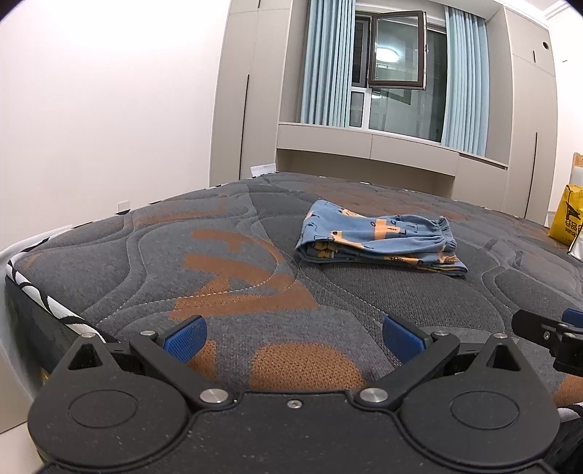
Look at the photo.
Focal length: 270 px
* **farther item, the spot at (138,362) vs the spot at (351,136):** the spot at (351,136)
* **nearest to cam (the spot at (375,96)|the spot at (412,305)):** the spot at (412,305)
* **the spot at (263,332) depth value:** 0.18 m
